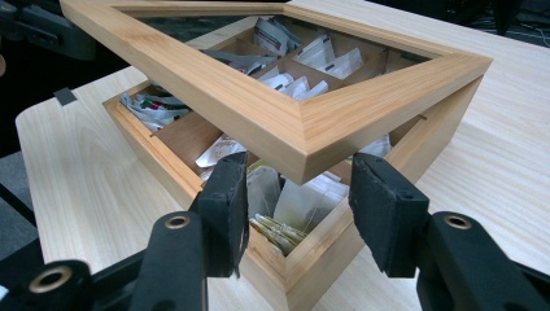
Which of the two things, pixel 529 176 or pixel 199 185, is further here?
pixel 529 176

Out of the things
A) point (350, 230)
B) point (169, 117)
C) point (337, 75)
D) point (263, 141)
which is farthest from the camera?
point (337, 75)

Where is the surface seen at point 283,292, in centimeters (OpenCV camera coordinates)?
(0.4, 6.2, 12.8)

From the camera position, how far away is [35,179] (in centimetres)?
29.6

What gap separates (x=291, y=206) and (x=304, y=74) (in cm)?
13.8

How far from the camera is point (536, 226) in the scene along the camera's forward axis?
210mm

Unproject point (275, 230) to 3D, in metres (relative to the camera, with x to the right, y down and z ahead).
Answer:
(0.001, 0.042, 0.158)

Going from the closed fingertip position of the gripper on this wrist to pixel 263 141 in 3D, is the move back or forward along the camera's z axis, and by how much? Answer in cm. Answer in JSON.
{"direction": "back", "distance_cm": 2.6}

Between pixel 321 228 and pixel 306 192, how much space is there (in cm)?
3.2

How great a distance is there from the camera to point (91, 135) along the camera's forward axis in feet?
1.111

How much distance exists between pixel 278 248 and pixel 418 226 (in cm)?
9.7

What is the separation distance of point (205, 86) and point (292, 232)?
3.76 inches

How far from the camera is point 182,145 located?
0.233m

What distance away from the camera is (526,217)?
21.6 cm

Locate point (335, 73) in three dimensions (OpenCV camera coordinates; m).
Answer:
(0.056, -0.076, 0.262)

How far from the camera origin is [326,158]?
0.280 ft

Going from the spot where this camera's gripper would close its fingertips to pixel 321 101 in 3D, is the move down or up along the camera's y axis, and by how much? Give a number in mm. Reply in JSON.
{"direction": "up", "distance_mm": 26}

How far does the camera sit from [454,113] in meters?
0.217

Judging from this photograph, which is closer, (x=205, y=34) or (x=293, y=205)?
(x=293, y=205)

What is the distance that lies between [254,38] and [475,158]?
251 millimetres

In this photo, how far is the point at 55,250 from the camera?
23.6cm

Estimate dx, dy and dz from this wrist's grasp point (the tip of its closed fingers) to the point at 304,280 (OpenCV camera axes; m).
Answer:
(0.006, 0.054, 0.024)

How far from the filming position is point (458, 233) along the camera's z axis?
0.062 m

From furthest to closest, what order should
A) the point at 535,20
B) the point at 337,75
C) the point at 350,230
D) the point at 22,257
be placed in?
the point at 535,20 > the point at 22,257 > the point at 337,75 > the point at 350,230

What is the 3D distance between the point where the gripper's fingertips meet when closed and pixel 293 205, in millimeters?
69

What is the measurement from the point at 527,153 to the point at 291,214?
0.239m

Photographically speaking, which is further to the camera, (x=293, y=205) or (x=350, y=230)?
(x=293, y=205)
